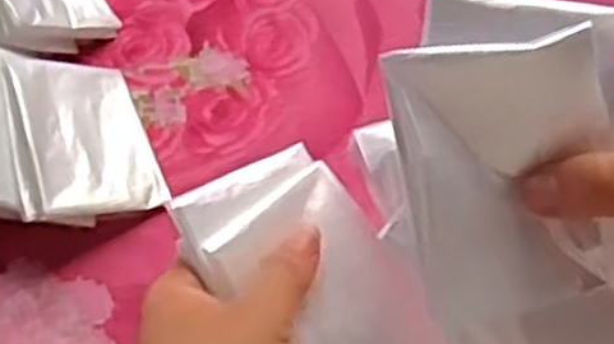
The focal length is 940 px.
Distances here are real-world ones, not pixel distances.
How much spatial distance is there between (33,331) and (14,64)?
12.3 cm

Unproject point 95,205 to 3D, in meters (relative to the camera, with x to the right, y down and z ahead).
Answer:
(-0.096, 0.015, 0.426)

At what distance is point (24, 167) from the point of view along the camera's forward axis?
0.421 meters

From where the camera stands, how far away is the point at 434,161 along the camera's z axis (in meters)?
0.291

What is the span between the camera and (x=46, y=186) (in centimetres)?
41.7

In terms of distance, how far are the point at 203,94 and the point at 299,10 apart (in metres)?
0.075

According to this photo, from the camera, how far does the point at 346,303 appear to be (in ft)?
1.132

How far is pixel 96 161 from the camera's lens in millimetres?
439

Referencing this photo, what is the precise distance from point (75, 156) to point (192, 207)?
12.2 centimetres

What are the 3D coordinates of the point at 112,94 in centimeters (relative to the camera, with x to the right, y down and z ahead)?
(-9.6, -3.8, 46.4)

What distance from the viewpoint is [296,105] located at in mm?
477

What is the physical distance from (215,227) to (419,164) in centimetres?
8.2

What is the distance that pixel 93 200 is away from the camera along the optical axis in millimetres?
426

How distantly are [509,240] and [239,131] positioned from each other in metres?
0.196

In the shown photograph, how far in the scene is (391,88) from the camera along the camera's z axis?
0.295m

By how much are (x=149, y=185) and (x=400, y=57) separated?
0.186 meters

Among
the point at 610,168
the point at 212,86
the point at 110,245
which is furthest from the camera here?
the point at 212,86

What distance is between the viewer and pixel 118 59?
1.599ft

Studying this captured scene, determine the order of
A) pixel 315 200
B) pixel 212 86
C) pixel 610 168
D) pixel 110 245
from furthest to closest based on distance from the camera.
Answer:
pixel 212 86 > pixel 110 245 > pixel 315 200 > pixel 610 168

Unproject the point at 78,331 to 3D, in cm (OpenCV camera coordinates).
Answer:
(-9.9, 6.9, 41.4)

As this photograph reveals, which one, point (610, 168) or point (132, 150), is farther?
point (132, 150)

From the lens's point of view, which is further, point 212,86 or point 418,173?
point 212,86
